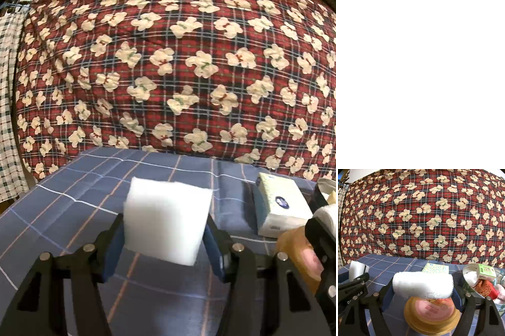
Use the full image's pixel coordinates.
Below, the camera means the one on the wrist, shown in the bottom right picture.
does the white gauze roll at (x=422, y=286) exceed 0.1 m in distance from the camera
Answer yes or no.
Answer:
no
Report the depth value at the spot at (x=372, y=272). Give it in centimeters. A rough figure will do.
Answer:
29 cm
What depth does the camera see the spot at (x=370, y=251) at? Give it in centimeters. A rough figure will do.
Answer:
54 cm
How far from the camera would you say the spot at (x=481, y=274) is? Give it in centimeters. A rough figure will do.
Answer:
17 cm
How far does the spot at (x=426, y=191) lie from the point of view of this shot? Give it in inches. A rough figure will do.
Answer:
14 in
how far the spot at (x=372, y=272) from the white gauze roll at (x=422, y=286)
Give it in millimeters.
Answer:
305 mm
